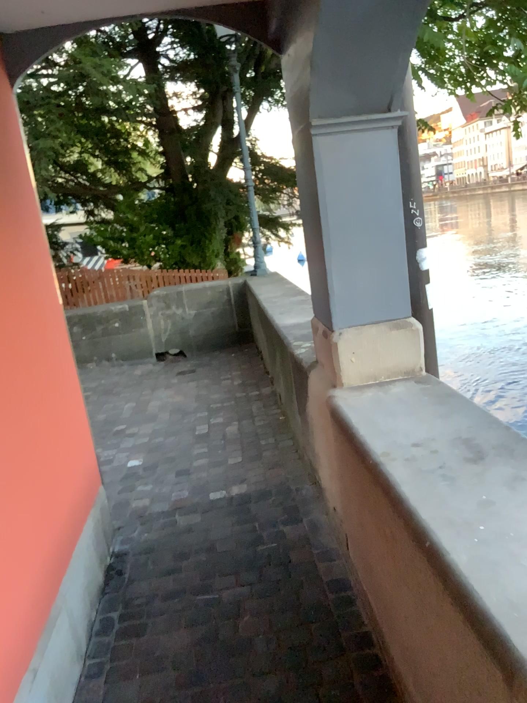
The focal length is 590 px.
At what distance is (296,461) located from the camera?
3.28 m

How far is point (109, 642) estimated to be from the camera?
6.71 ft

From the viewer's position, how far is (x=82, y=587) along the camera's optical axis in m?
2.16

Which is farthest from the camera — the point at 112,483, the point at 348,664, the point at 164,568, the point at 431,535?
the point at 112,483

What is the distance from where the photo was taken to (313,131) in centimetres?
200

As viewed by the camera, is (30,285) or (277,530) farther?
(277,530)

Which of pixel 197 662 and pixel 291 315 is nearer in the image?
pixel 197 662

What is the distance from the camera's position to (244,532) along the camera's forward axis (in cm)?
262

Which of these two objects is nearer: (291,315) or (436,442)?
(436,442)

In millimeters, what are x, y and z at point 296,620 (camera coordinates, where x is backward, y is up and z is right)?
(-2012, -947, 117)

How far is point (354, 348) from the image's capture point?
2199 mm

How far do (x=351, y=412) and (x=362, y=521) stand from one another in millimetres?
342

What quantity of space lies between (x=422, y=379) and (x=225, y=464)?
5.12 feet

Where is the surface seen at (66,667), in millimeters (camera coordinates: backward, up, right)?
(-1895, -1042, -633)

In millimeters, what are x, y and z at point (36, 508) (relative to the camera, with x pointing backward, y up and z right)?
(-1828, -510, -704)

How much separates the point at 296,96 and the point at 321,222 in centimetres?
43

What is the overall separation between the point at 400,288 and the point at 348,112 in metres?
0.65

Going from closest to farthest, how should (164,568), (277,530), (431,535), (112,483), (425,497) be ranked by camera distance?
(431,535), (425,497), (164,568), (277,530), (112,483)

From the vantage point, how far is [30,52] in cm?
231

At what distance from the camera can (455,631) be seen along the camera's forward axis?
3.43 ft

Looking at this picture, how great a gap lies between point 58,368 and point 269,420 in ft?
6.41

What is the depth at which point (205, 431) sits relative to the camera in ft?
13.2

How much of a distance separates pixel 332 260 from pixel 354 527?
93cm
